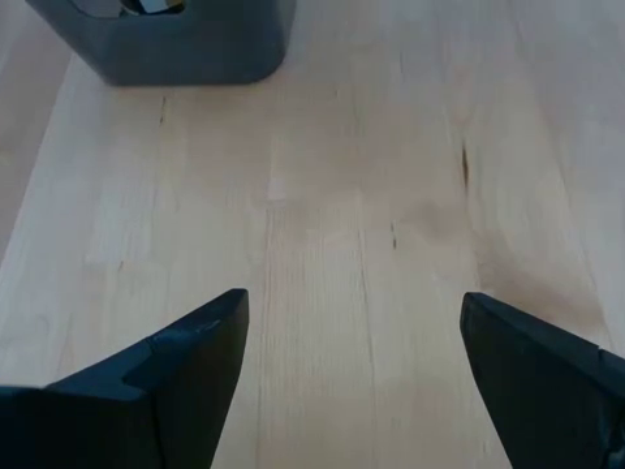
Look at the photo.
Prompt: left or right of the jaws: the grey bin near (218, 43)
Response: To bring the tool in line with the grey bin, nudge it left.

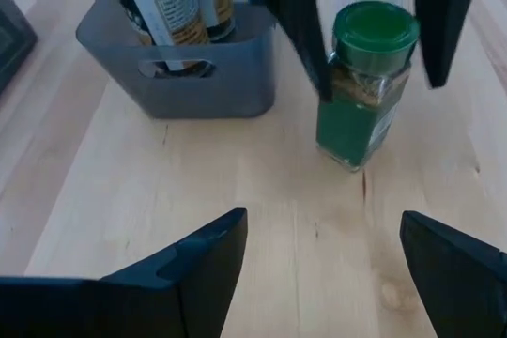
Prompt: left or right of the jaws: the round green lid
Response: To bring the tool in line with the round green lid, nudge it right.

